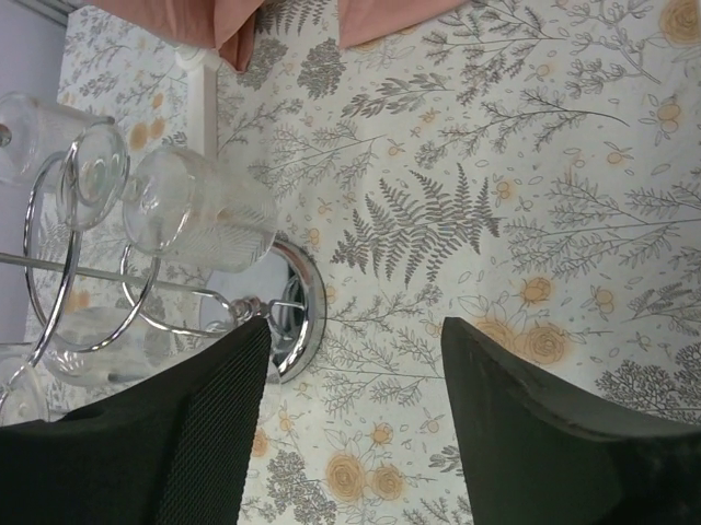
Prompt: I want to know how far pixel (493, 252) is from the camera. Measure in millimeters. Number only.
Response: 365

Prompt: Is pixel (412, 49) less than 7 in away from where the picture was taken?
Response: no

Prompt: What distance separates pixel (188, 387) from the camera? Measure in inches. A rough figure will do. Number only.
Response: 3

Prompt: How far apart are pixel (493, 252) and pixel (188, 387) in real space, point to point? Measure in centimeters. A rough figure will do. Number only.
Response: 31

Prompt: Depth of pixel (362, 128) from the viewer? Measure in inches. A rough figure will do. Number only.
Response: 17

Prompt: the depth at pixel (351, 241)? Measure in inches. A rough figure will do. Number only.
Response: 17

